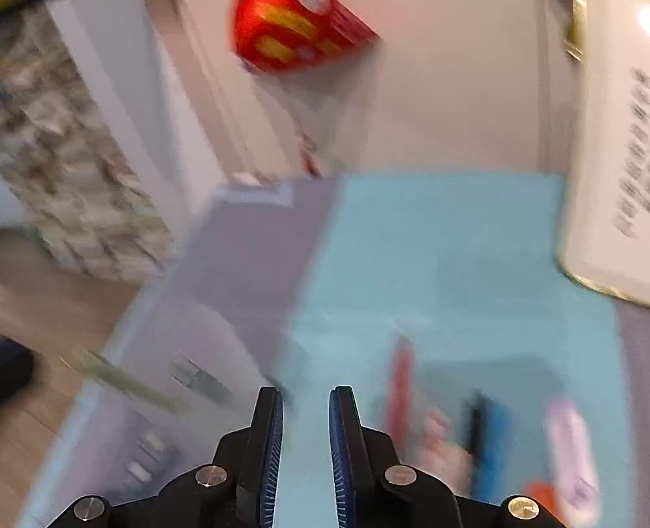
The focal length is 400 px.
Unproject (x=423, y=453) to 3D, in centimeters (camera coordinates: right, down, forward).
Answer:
(5.9, 11.0, 21.1)

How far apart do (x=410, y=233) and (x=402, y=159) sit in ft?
1.059

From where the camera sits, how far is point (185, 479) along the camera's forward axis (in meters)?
0.072

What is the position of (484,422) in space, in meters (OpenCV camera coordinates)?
(0.097, 0.093, 0.215)

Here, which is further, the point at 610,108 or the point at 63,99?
the point at 63,99

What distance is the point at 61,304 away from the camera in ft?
4.453

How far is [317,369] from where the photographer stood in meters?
0.279

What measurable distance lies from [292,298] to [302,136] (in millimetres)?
293

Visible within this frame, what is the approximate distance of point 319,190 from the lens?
0.443 m

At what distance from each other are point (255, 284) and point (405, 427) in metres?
0.189

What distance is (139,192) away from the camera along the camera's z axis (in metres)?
0.965

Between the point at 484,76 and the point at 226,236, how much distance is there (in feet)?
1.353

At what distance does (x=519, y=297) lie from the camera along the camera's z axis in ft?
0.915

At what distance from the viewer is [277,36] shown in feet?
1.346

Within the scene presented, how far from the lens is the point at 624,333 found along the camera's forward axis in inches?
9.02

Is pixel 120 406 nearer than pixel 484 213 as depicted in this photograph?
Yes

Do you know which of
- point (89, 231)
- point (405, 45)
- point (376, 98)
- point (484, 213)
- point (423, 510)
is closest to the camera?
point (423, 510)

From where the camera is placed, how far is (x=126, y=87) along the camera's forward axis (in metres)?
0.609

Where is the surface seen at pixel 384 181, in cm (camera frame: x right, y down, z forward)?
(6.5, -8.9, 42.6)

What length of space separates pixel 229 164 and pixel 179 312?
1.402 ft

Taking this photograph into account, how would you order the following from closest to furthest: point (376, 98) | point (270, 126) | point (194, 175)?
point (376, 98) < point (270, 126) < point (194, 175)

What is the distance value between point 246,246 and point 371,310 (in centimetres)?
16.1

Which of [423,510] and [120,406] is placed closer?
[423,510]
